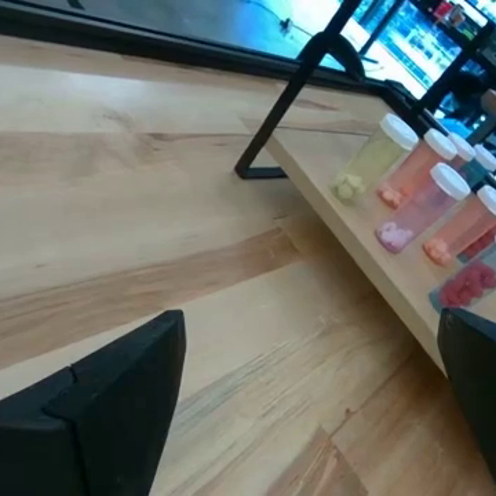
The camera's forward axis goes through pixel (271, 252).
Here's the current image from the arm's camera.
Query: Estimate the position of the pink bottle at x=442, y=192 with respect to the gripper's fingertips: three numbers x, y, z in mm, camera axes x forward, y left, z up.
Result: (160, -93, 55)
